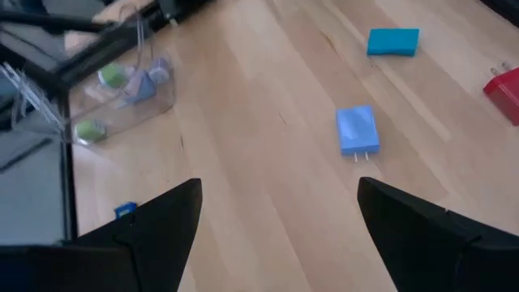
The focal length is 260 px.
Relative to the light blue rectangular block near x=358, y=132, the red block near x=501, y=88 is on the right in the image.
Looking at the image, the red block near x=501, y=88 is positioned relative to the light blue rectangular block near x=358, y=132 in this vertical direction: up.
